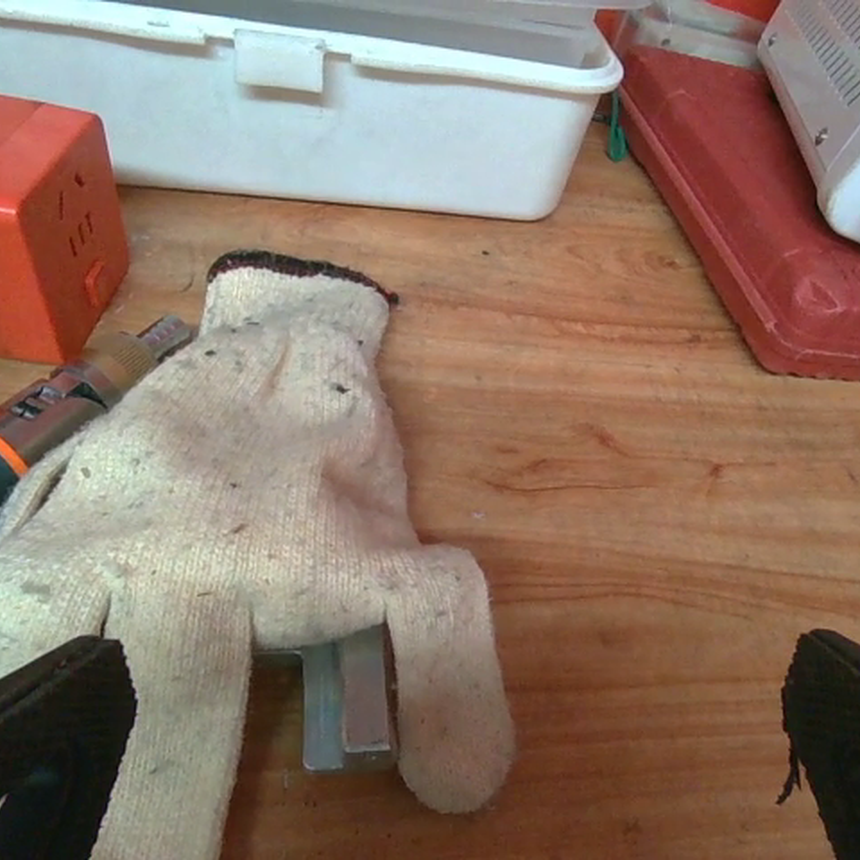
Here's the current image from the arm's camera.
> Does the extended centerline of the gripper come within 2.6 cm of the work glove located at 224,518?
No.
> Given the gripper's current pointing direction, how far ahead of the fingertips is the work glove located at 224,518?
Around 5.3 cm forward.
